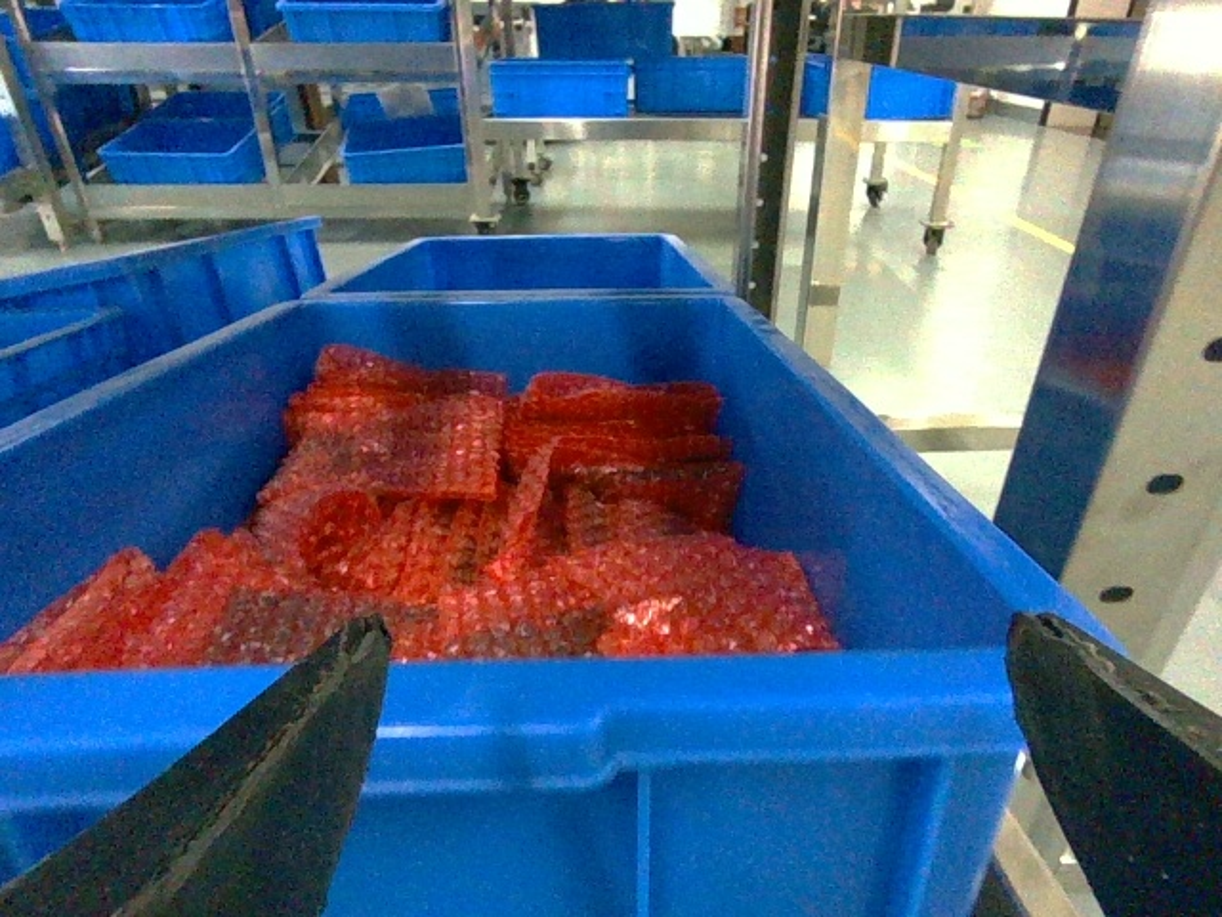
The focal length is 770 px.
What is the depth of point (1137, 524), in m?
0.278
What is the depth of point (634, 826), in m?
0.178
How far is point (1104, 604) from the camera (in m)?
0.298
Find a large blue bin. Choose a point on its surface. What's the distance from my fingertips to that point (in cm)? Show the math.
Where the fingertips would meet: at (692, 650), depth ≈ 10.1 cm
Large blue bin: at (510, 266), depth ≈ 103.3 cm
Ahead = object depth − fingertip depth = 103.3 − 10.1 = 93.2 cm
Right of the fingertips ≈ -16.2 cm
Down from the fingertips ≈ -30.6 cm
Total distance = √(ahead² + right² + down²) = √(93.2² + (-16.2)² + (-30.6)²) = 99.4 cm
